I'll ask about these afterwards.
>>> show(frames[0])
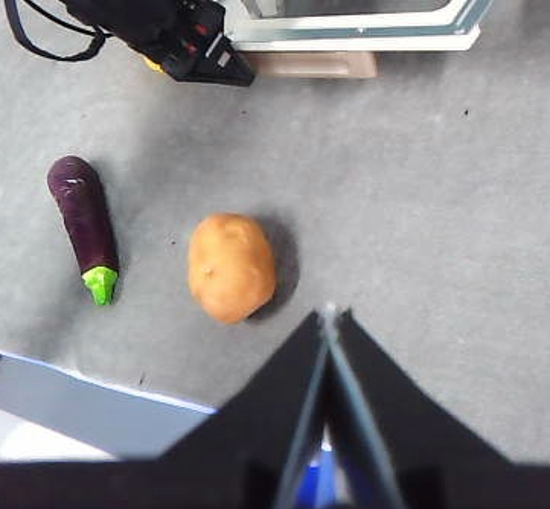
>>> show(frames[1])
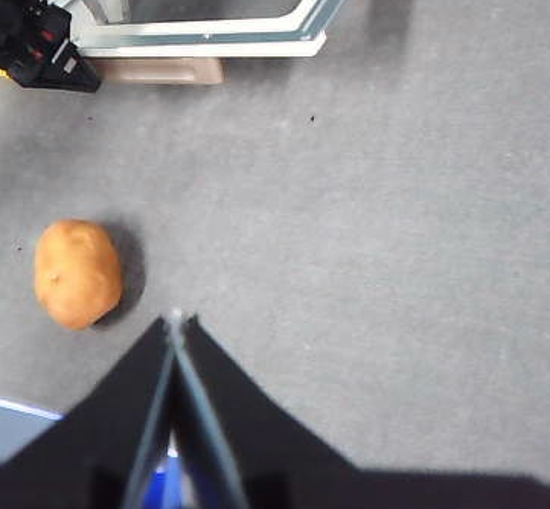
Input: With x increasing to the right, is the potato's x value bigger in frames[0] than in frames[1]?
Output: Yes.
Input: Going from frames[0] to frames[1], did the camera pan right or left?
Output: Right.
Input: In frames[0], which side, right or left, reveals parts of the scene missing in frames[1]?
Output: Left.
